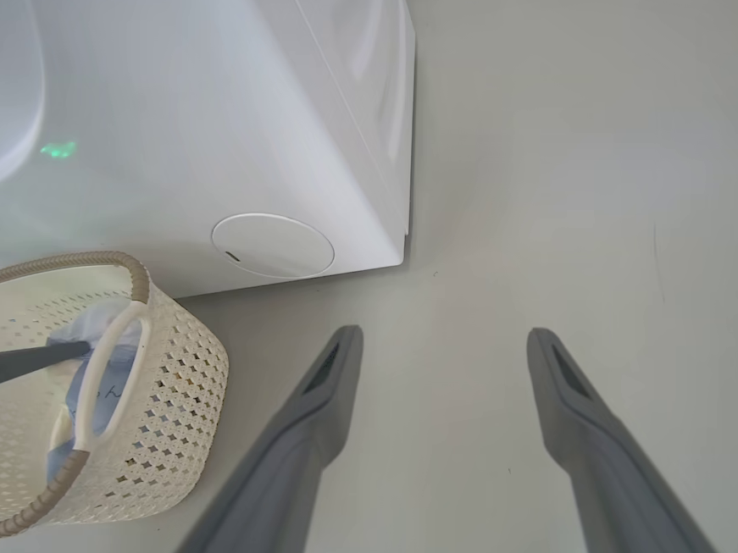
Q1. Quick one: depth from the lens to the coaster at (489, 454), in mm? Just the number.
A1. no coaster in this image

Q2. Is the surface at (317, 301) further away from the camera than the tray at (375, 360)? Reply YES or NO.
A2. not visible

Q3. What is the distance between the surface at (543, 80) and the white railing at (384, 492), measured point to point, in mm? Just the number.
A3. not in the image

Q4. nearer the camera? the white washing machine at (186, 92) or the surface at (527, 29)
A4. white washing machine at (186, 92)

